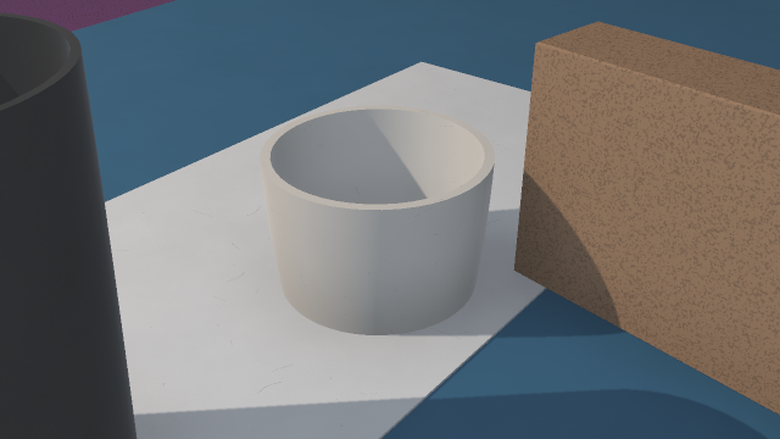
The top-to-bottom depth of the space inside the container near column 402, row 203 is 61mm.
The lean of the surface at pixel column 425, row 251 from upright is 3°.
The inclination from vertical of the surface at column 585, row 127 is 0°.
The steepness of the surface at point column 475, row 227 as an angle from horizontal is 86°.
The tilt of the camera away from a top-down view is 59°.
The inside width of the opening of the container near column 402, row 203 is 90mm.
